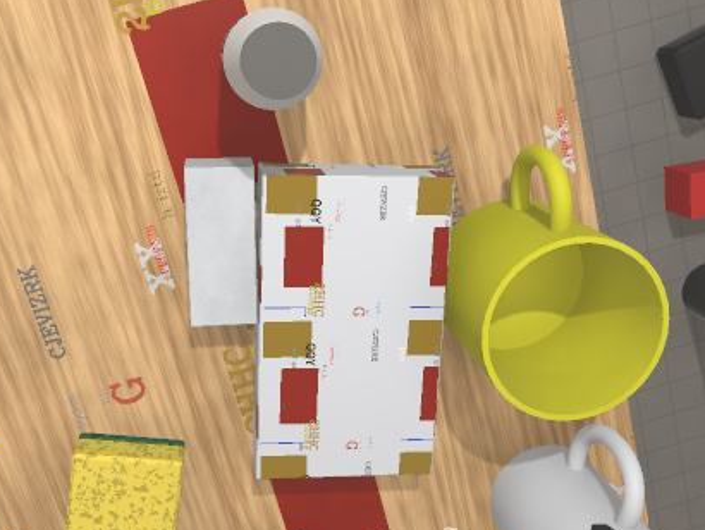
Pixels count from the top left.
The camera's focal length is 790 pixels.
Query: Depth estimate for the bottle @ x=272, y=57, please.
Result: 12.0 in
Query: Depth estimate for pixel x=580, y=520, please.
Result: 16.6 in
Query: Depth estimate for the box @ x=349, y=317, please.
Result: 15.9 in
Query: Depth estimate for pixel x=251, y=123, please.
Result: 16.0 in
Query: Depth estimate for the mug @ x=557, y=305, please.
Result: 18.2 in
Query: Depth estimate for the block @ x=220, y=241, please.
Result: 15.3 in
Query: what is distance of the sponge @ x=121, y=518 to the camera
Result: 16.8 in
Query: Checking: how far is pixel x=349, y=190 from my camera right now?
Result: 15.2 in
